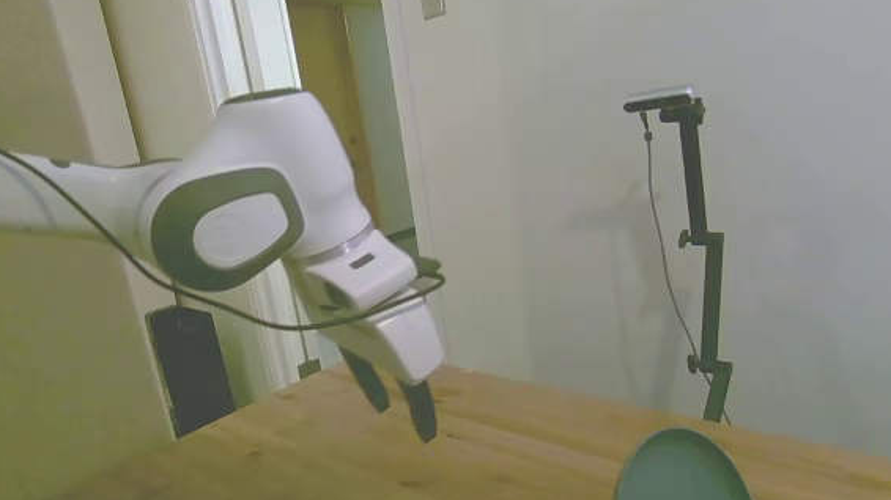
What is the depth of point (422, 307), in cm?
52.9
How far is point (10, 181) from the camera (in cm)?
46.0
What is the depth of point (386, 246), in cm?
55.0
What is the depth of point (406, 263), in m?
0.525
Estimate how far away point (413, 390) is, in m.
0.585
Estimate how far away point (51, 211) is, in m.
0.485
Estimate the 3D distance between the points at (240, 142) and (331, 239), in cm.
10.6
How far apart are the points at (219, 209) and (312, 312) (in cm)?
22.7
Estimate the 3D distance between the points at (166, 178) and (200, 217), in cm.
8.1
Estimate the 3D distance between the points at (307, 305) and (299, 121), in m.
0.230
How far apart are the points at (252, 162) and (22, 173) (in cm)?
17.1
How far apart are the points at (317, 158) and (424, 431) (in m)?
0.287
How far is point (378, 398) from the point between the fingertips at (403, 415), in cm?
4.1
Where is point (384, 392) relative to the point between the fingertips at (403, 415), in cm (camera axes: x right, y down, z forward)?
-2.4, -2.0, 2.8
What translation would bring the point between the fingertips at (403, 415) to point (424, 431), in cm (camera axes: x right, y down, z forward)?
2.4, 0.6, -4.2
